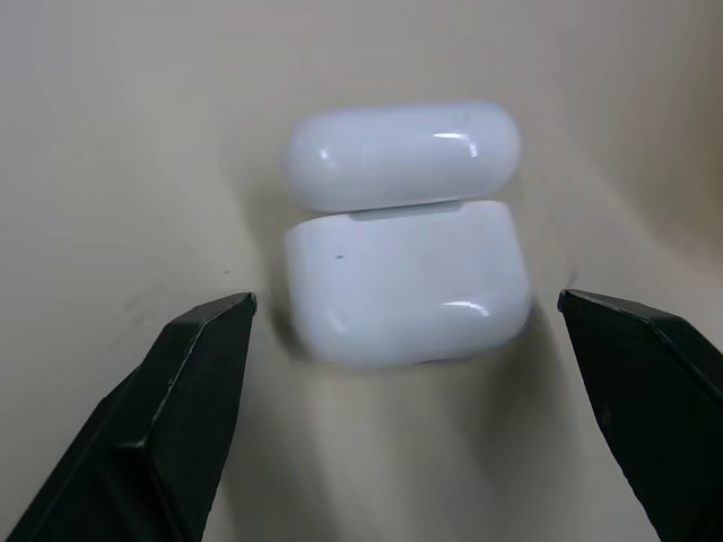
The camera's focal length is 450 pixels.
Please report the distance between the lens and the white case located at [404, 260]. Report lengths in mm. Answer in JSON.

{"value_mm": 93}

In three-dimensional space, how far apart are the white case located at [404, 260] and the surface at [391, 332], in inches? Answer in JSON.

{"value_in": 0.6}

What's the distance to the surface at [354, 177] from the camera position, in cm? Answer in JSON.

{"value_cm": 9.1}

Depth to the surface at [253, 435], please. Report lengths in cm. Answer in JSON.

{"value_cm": 9.3}

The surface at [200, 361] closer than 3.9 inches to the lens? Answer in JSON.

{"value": true}

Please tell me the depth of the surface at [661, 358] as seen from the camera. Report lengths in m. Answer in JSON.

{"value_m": 0.067}

